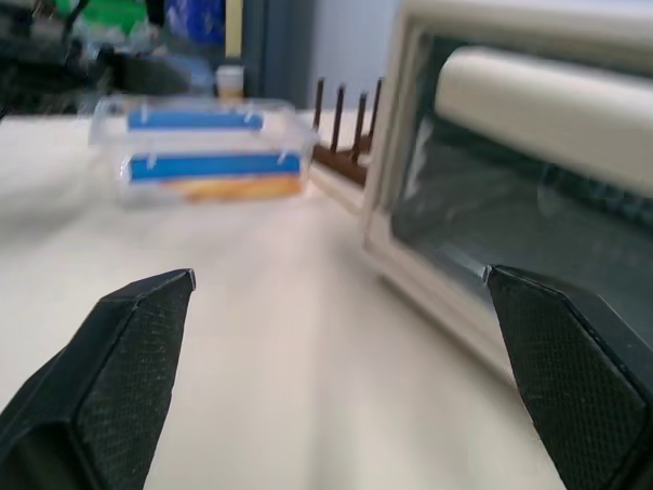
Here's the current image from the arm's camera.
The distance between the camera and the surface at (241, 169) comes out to 38.8 cm.
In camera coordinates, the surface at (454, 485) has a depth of 18.0 cm.
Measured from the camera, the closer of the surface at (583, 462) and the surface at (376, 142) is the surface at (583, 462).
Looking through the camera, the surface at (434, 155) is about 28.8 cm away.
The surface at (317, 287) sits 30.2 cm from the camera.
